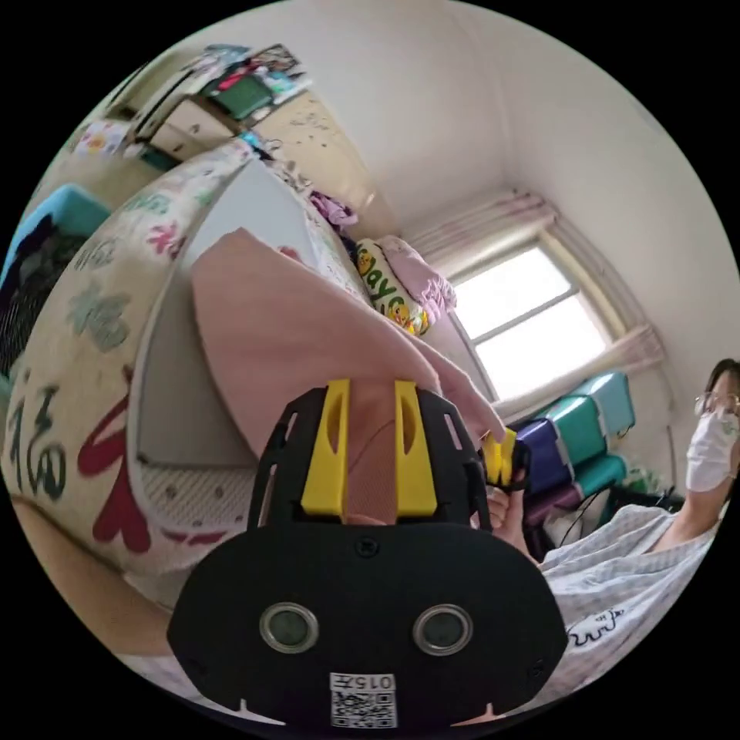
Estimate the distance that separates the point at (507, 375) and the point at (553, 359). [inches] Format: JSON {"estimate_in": 20.8}
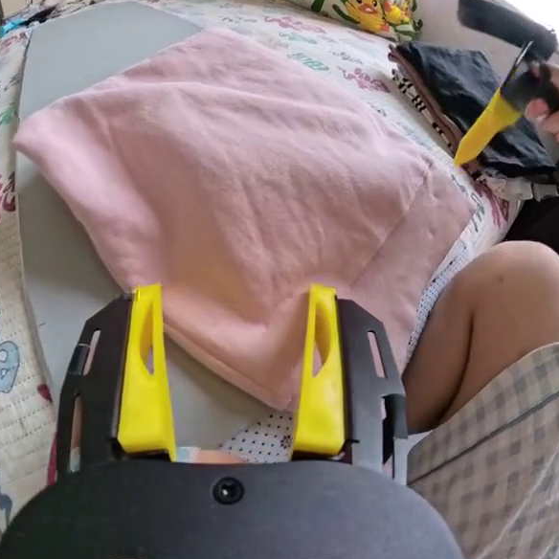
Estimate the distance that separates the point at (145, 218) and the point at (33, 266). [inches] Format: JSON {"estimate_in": 4.5}
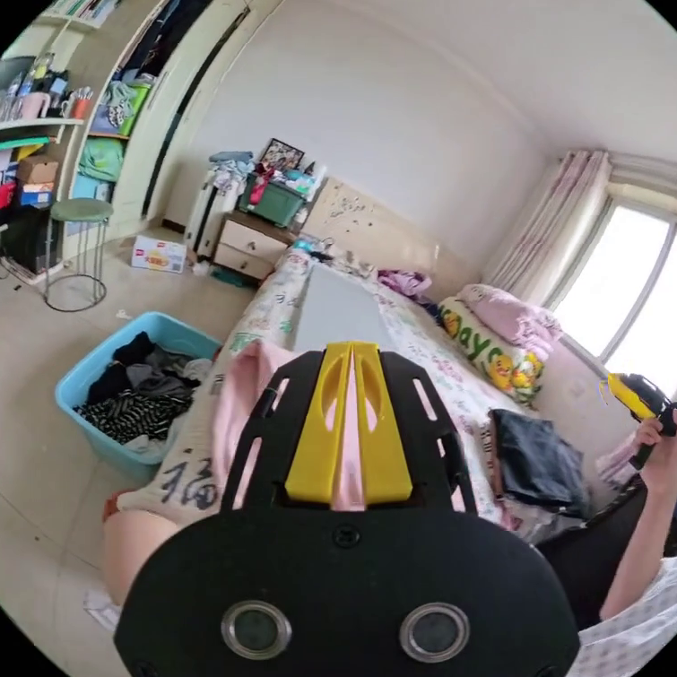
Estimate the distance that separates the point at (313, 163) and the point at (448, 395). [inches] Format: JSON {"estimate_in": 86.9}
